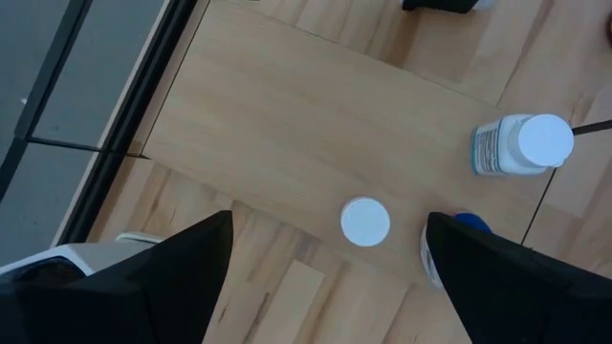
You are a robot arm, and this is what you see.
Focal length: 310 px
Determine whether the white bottle at column 523, row 143 is narrower than 9 centimetres. Reply YES or NO.

YES

Before I do anything, I need to know how wide the white cap at column 364, row 219 is. Answer in cm.

3.8

What distance separates the white cap at column 364, row 219 from the white bottle at column 523, row 143? Answer in cm.

13.0

Depth estimate for the white cap at column 364, row 219, please. Answer in cm.

24.3

